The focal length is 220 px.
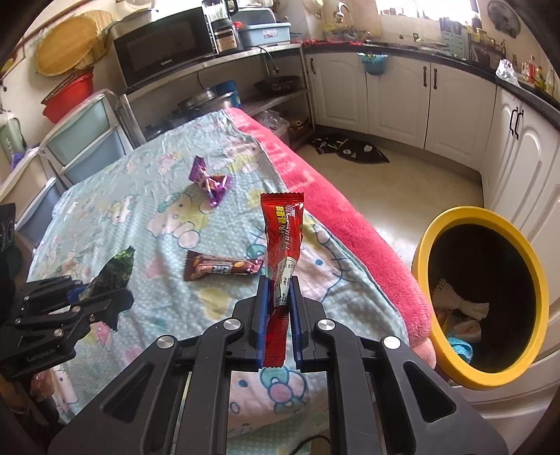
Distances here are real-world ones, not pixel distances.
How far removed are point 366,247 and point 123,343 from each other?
26.9 cm

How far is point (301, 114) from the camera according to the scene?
4.776ft

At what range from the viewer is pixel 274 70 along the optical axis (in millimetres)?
1334

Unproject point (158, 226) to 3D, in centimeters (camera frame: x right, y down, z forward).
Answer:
(-17.2, -0.5, 27.5)

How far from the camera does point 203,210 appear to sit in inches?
10.97

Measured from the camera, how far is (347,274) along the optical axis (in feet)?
0.573

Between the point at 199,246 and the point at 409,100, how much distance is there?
53.25 inches

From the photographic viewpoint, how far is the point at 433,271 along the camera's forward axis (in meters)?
0.320

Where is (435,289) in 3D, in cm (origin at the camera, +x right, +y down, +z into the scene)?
(31.7, 12.1, 33.3)

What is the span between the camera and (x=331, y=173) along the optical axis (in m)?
1.218

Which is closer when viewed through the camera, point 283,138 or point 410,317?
point 410,317

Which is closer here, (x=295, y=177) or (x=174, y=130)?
(x=295, y=177)

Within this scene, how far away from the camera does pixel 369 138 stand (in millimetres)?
1313

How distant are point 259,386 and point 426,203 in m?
1.144

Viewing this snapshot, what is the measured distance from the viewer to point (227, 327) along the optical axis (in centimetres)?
7.6

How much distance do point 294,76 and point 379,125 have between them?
697 millimetres

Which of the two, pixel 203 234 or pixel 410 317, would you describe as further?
pixel 203 234

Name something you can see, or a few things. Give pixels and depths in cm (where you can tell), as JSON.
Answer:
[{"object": "dark floor mat", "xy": [350, 151], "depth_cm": 132.7}, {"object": "red basin", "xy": [68, 98]}, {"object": "pink fleece blanket", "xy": [336, 210], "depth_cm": 23.1}, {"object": "black microwave", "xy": [165, 53]}]
